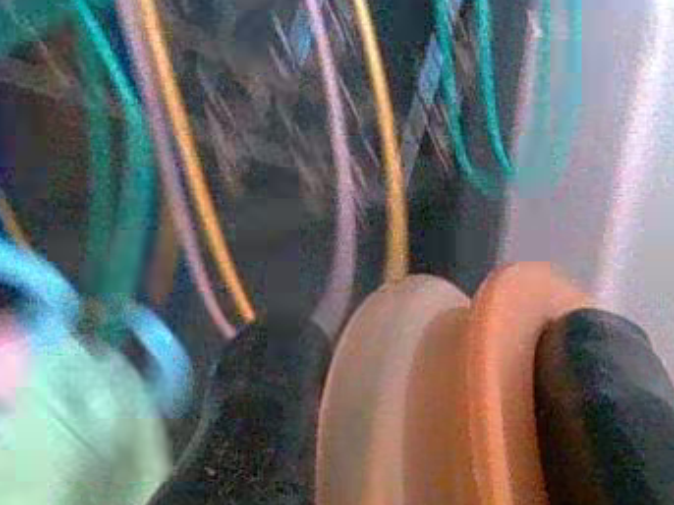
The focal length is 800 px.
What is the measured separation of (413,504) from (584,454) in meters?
0.015

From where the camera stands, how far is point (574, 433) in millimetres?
69

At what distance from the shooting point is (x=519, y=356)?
0.275 ft

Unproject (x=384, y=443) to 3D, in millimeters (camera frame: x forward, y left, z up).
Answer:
(72, -4, -18)

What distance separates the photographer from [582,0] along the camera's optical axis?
463 mm

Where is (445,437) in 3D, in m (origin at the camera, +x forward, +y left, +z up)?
(0.074, -0.010, -0.018)

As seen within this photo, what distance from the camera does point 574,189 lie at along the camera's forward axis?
492 millimetres

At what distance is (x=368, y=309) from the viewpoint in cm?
9.6

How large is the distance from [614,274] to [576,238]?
0.107 feet

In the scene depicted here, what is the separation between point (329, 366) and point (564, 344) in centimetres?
2.6

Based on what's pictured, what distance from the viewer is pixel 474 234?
0.502 m

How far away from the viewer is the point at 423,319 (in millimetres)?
90

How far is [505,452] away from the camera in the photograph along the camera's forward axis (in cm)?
6.9

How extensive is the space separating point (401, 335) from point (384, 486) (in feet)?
0.073

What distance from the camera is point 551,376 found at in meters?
0.078

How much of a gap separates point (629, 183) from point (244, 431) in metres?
0.437

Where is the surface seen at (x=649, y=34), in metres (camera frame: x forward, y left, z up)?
(0.440, -0.172, 0.119)
